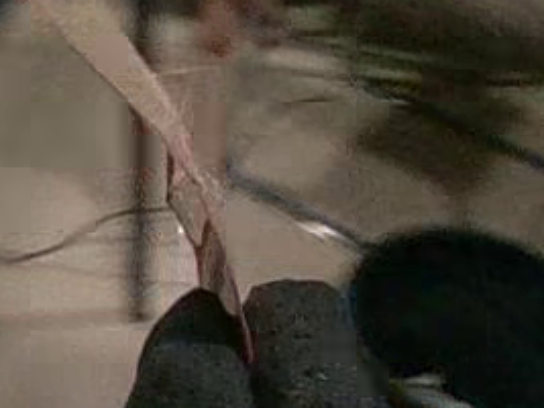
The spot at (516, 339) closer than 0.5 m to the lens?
nope
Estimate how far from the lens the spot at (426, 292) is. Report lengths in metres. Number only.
0.910
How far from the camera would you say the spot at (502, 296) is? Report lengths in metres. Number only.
0.895
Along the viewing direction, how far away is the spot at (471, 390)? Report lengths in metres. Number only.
0.950
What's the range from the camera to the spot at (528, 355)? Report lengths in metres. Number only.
0.888
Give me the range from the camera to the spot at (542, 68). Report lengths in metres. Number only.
0.913
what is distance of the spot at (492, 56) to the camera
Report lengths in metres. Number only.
0.938
